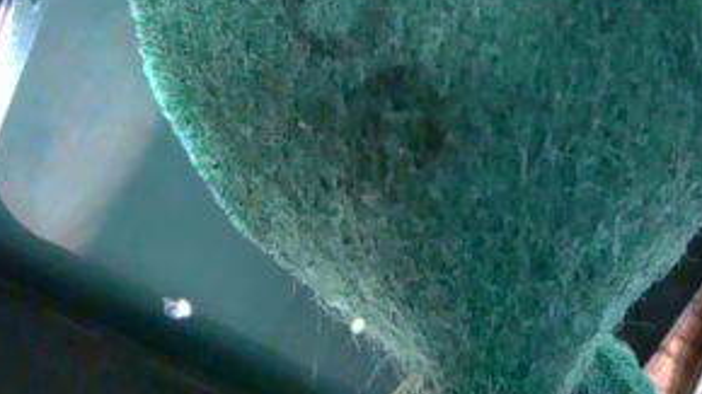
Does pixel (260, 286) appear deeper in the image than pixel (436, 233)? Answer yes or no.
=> Yes.
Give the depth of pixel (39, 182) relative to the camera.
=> 9.1 in.
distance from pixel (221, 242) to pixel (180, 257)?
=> 0.5 in.
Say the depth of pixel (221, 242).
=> 9.0 in.
